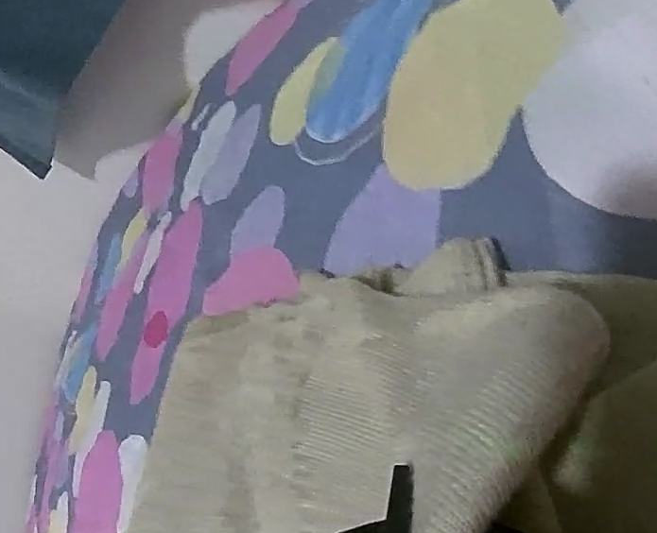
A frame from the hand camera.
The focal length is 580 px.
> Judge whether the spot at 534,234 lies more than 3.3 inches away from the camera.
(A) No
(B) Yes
B
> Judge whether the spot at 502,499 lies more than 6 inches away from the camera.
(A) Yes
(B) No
B
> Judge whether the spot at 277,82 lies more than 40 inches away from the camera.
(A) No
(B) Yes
A
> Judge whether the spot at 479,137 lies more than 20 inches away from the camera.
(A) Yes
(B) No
B
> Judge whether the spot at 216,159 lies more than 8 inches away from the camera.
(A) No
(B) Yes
B
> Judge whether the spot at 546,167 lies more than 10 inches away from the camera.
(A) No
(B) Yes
A
